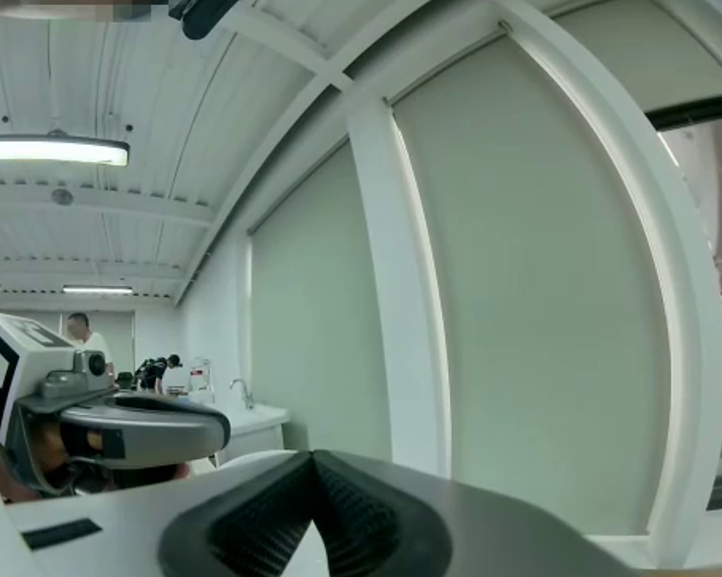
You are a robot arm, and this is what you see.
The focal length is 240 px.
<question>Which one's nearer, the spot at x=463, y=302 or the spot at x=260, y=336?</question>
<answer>spot at x=463, y=302</answer>
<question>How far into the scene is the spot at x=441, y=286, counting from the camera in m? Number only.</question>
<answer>0.980</answer>
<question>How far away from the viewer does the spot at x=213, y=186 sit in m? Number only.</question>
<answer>1.920</answer>
